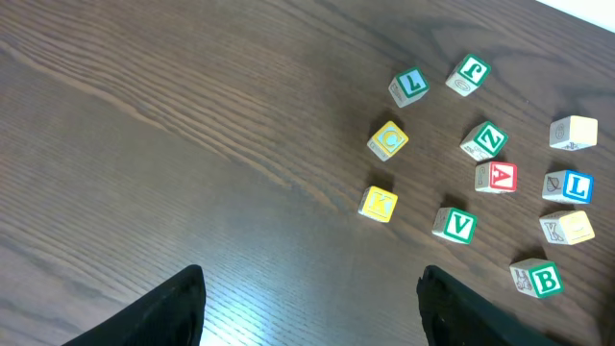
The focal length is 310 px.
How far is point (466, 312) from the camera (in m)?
0.068
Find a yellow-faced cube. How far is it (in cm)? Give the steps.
Pixel: (385, 143)
Edge pixels: (375, 153), (400, 129)
Apparent span = sqrt((400 - 375)**2 + (153 - 129)**2) = 35 px
True span ~ 3.7 cm
Distance = focal length * true span / apparent span = 310 * 3.7 / 35 = 32.8 cm
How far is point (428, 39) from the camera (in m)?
0.386
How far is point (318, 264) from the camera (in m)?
0.345
